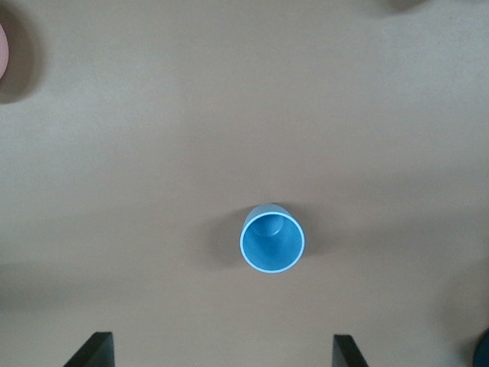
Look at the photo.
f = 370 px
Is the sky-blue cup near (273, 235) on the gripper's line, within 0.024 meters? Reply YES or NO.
NO
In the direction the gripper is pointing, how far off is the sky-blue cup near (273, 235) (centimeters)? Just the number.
38.8
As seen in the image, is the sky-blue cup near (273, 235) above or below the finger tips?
above
